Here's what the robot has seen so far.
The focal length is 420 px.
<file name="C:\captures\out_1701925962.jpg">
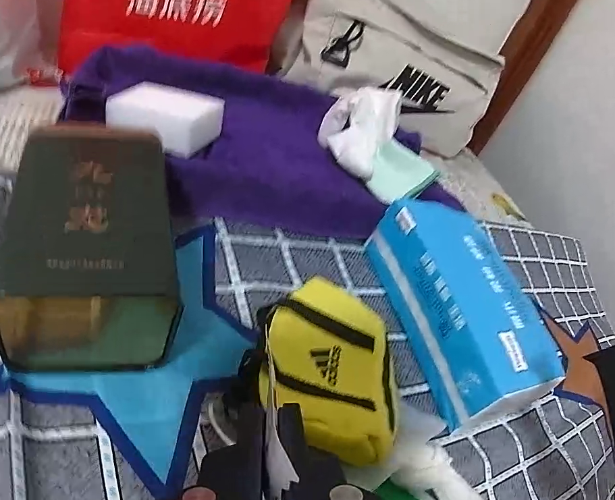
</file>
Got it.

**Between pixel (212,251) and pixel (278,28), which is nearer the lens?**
Pixel (212,251)

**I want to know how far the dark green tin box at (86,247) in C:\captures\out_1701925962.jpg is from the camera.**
15 cm

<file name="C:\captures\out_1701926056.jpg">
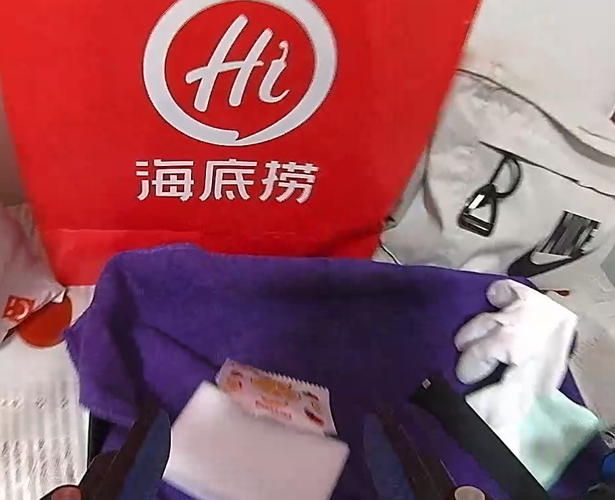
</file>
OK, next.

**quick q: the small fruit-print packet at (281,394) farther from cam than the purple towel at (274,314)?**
No

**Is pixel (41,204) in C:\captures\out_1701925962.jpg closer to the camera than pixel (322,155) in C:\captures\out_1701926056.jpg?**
Yes

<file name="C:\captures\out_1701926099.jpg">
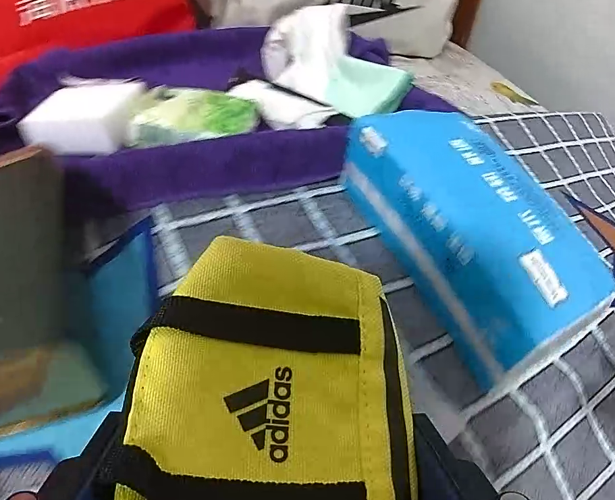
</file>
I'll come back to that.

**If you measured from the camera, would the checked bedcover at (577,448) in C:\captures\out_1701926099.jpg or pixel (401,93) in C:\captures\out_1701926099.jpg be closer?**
The checked bedcover at (577,448) in C:\captures\out_1701926099.jpg

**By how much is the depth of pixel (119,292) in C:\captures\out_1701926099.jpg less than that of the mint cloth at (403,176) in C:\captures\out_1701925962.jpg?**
19 cm

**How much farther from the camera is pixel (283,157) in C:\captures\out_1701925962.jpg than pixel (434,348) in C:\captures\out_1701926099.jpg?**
16 cm

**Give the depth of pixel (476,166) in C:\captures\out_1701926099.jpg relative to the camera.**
21 cm

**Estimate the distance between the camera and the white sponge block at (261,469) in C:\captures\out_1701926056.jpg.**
17 cm

